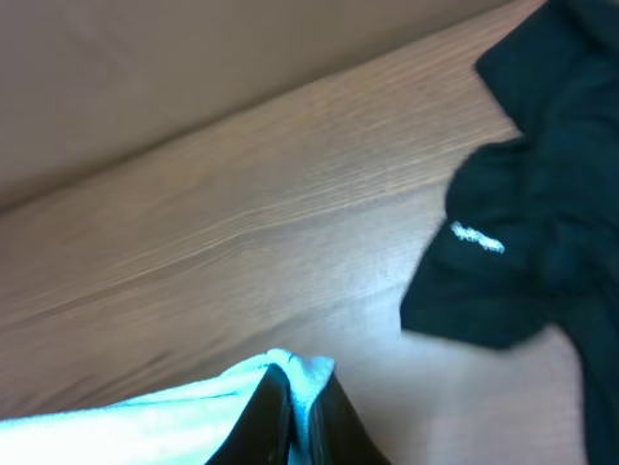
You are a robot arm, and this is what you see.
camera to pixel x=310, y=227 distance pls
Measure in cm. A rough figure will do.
44
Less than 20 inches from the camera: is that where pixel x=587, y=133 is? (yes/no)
Yes.
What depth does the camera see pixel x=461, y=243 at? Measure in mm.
373
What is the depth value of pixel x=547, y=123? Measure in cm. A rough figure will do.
37
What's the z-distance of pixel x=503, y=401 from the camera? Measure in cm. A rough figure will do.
35
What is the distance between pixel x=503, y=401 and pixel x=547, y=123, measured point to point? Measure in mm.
243
